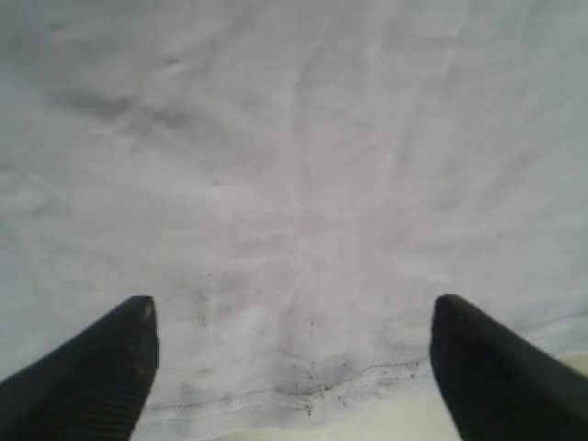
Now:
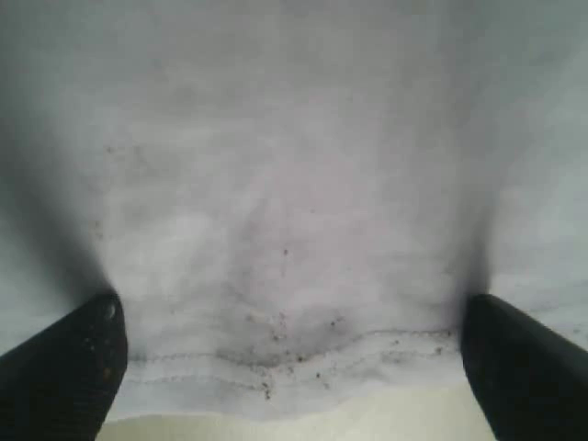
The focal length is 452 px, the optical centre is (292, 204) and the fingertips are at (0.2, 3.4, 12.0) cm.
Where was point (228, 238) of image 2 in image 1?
[277, 318]
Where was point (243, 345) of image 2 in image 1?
[291, 383]
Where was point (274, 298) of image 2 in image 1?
[307, 352]
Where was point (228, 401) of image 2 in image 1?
[283, 418]
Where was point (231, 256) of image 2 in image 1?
[279, 329]
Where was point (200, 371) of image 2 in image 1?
[265, 401]
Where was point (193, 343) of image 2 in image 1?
[260, 383]
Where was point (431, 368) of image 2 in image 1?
[408, 387]
